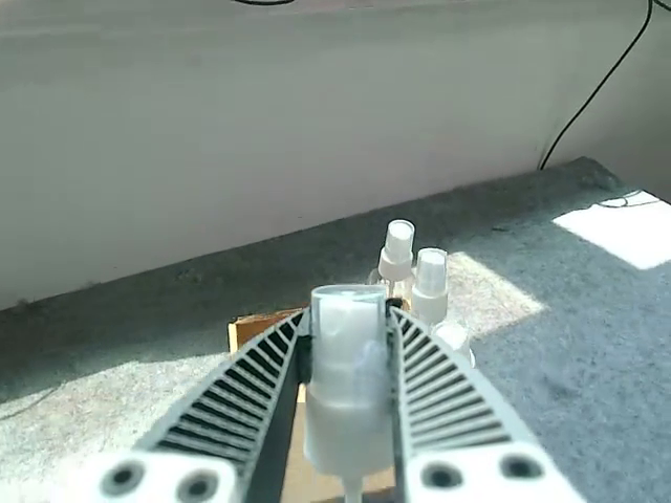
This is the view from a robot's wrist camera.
Camera-to-spot at pixel (449, 469) range (centimeters)?
7.6

Which is further into the scene, the spot at pixel (344, 17) or the spot at pixel (410, 71)?
spot at pixel (410, 71)

Pick the nearer of the spot at pixel (79, 263) and the spot at pixel (2, 195).
spot at pixel (2, 195)

the spot at pixel (473, 217) further than 30 centimetres from cam
yep

Say the depth of the spot at pixel (136, 211). Use centimeters.
44.1

